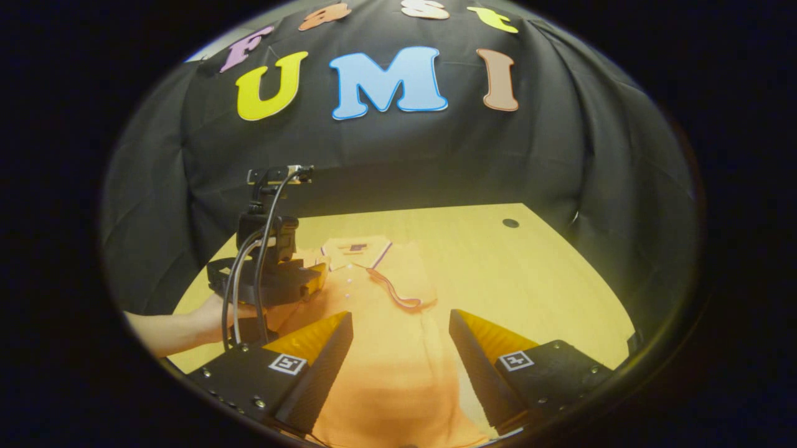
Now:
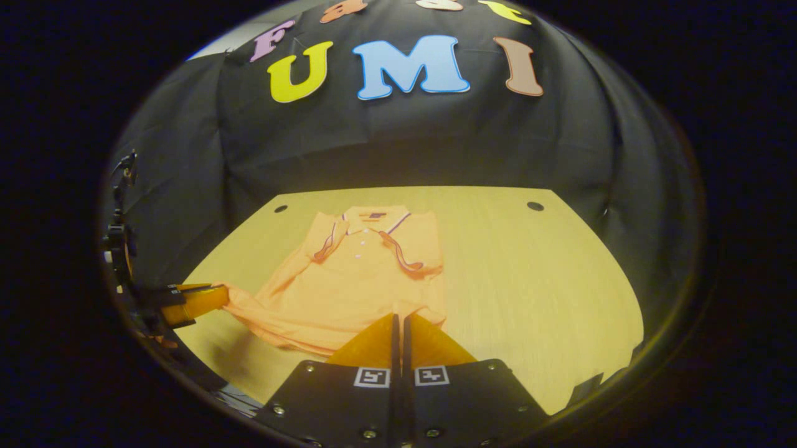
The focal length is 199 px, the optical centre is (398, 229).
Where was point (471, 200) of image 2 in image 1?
[448, 222]
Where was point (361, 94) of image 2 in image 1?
[335, 114]
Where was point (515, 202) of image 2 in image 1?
[491, 221]
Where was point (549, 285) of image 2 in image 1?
[536, 302]
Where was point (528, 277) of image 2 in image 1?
[516, 298]
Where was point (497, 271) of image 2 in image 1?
[487, 296]
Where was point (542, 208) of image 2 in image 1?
[517, 224]
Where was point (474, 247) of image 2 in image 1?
[462, 275]
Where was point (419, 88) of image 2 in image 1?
[395, 106]
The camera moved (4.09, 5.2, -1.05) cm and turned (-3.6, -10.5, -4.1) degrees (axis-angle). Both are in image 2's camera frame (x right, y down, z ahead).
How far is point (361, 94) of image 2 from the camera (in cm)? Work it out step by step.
Match in image 1: (335, 114)
Lens distortion: too large to triangulate
Estimated depth ≈ 49.4 cm
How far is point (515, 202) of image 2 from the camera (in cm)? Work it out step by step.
Match in image 1: (491, 221)
Lens distortion: too large to triangulate
Estimated depth ≈ 49.2 cm
